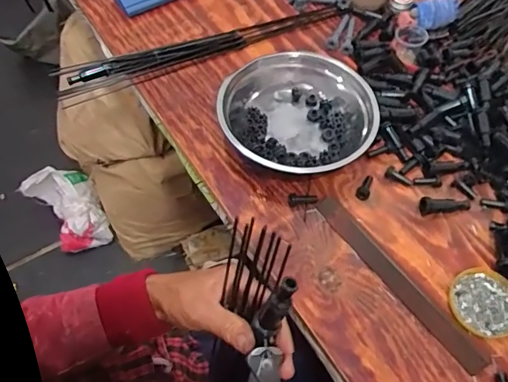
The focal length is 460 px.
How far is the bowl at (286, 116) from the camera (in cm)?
65.7
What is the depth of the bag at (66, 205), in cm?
132.8
